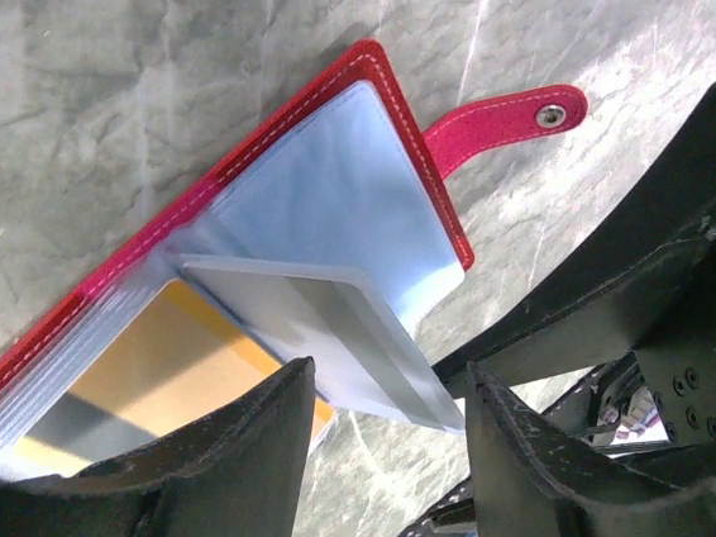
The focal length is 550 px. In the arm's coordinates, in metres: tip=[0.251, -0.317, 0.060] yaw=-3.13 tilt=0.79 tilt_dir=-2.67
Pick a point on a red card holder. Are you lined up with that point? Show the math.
Red card holder: pixel (492, 123)
Spot straight below the gripper: (380, 365)
Offset right in the picture ≈ 0.086 m
Offset up in the picture ≈ 0.045 m
Picture right, in the arm's axes = (cos(yaw), sin(yaw)) = (cos(-3.13), sin(-3.13)) = (-1.000, -0.012)
Picture up, in the arm's axes = (-sin(yaw), cos(yaw)) = (0.012, -1.000)
Move = offset right × picture right + offset up × picture up = 0.086 × (-1.000, -0.012) + 0.045 × (0.012, -1.000) = (-0.085, -0.046) m
New position = tip + move = (0.251, -0.317) + (-0.085, -0.046) = (0.166, -0.363) m
Distance to move = √((-0.085)² + (-0.046)²) = 0.097 m
Lined up (within 0.02 m)? 0.097 ≥ 0.02, so no
